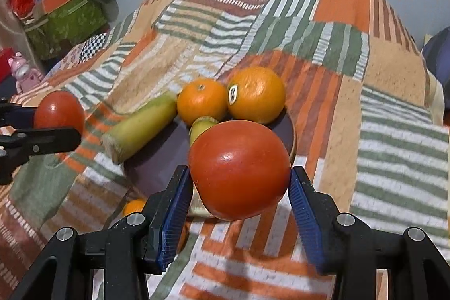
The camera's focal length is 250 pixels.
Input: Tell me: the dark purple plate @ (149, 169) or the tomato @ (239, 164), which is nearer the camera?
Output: tomato
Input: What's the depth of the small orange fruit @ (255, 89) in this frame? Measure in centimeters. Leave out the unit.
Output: 25.8
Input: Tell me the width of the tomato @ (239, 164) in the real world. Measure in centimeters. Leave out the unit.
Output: 4.3
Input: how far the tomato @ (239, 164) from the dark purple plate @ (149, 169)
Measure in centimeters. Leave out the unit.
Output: 18.8
